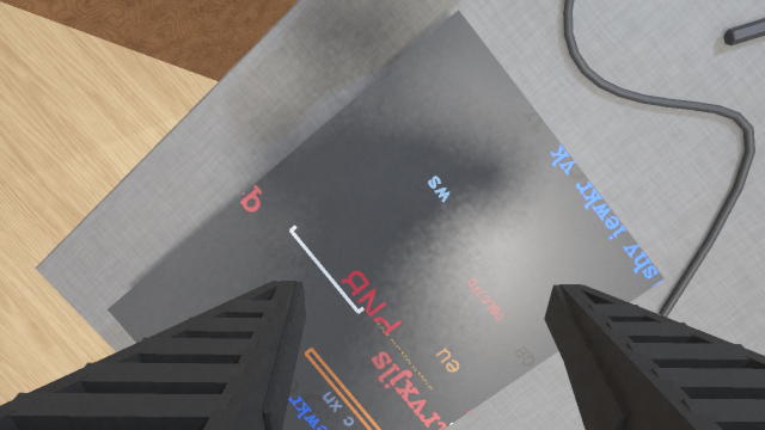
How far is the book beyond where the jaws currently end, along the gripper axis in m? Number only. 0.121
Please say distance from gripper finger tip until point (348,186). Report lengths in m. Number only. 0.143
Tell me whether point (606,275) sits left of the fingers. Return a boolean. false
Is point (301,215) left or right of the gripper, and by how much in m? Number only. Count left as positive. +0.051
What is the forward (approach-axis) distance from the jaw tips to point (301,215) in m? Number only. 0.130
